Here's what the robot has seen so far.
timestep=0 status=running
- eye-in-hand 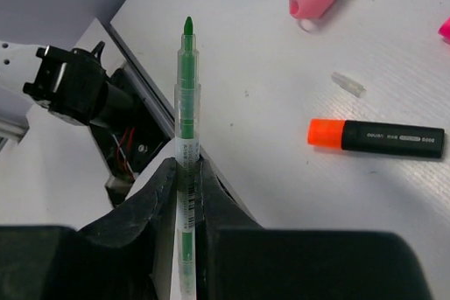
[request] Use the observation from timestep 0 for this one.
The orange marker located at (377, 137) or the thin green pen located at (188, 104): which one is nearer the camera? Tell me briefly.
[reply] Pretty sure it's the thin green pen.
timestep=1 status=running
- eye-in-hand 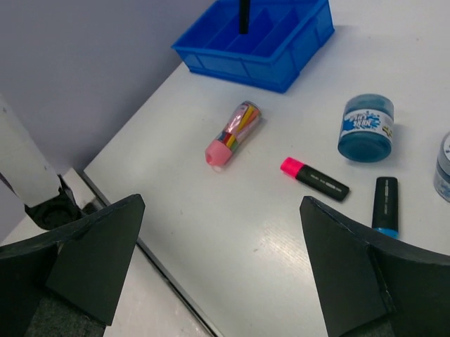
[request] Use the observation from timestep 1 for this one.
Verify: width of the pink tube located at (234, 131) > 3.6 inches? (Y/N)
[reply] N
